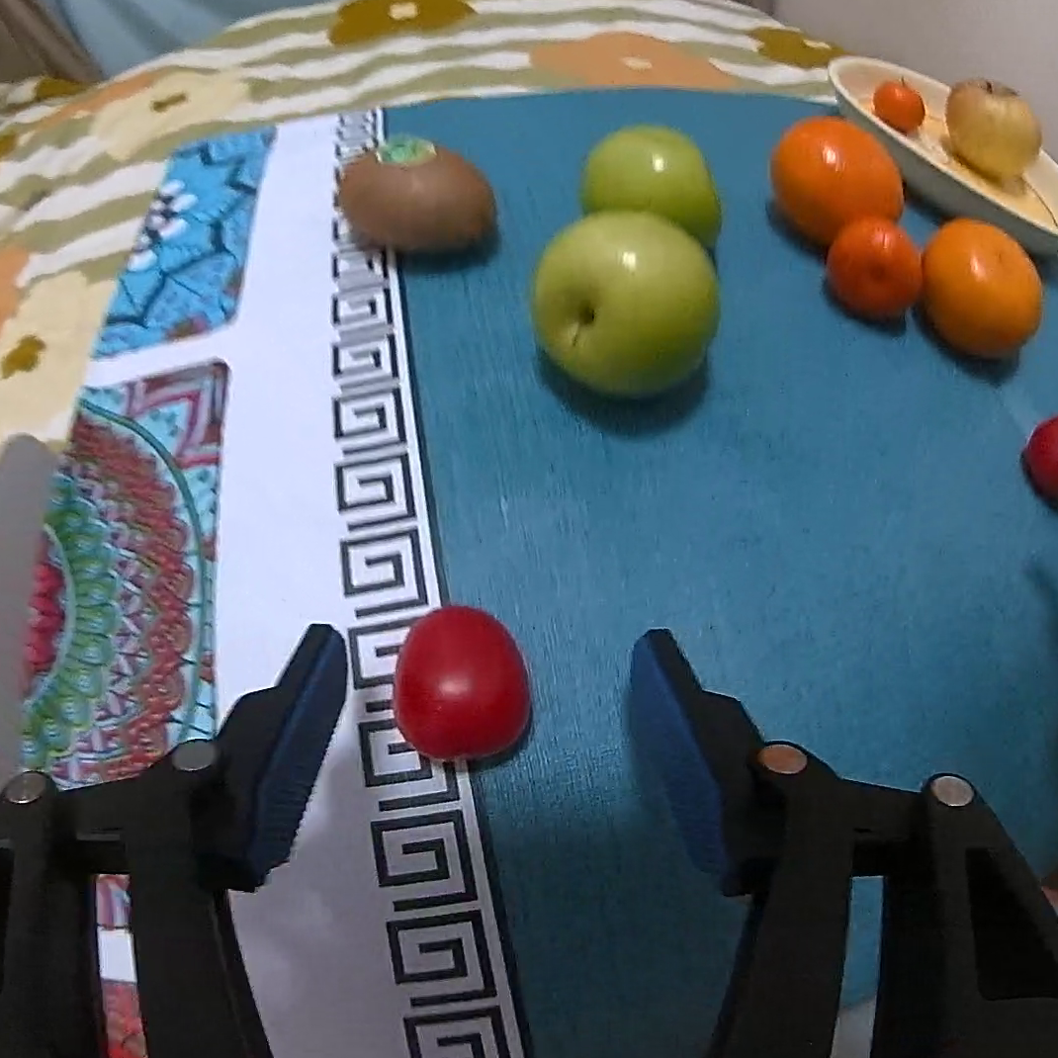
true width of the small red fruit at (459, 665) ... 28 mm
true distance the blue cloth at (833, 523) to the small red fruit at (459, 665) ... 116 mm
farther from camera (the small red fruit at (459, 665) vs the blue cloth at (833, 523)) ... the blue cloth
